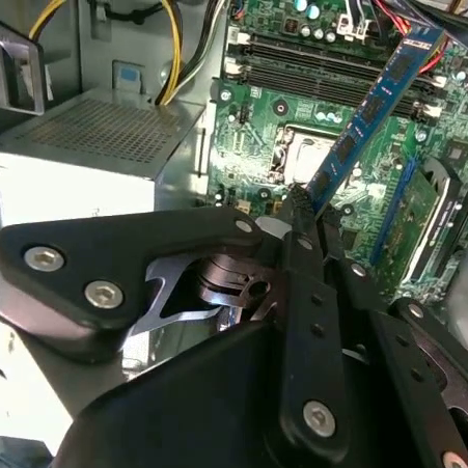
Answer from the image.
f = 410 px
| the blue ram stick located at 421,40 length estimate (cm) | 7.3 |
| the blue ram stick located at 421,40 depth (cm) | 14.4 |
